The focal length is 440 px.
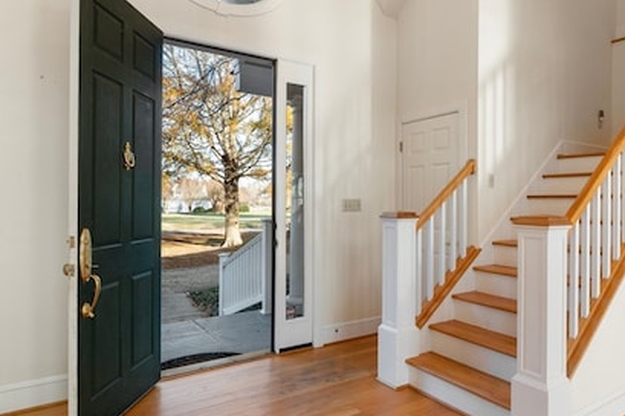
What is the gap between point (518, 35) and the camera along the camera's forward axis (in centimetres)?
364

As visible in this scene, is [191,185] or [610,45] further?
[191,185]

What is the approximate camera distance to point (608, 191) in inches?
91.2

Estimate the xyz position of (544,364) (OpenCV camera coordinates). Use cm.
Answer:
(111, 75, 191)

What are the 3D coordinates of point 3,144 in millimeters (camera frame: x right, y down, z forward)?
(-1796, -367, 2961)

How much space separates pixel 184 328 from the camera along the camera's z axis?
4993 mm

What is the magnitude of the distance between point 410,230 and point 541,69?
218cm

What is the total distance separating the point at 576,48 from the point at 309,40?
2.67m

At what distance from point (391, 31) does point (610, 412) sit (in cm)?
369

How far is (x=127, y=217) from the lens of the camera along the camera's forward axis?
288 cm

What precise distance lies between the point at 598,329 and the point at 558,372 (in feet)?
1.44

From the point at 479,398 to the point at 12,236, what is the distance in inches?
116

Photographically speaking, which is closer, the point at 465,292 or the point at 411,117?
the point at 465,292

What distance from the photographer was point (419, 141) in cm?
404

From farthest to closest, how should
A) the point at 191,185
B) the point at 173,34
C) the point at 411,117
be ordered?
the point at 191,185, the point at 411,117, the point at 173,34

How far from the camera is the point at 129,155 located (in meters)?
2.89

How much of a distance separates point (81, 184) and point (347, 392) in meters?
1.98

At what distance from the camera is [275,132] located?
3.76m

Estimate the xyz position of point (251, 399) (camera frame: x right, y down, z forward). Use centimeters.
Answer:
(-38, 125, 289)

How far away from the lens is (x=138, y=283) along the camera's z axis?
9.86 ft

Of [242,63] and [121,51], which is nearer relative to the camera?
[121,51]

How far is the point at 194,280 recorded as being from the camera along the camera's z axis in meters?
7.33

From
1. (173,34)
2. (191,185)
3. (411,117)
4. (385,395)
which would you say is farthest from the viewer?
(191,185)
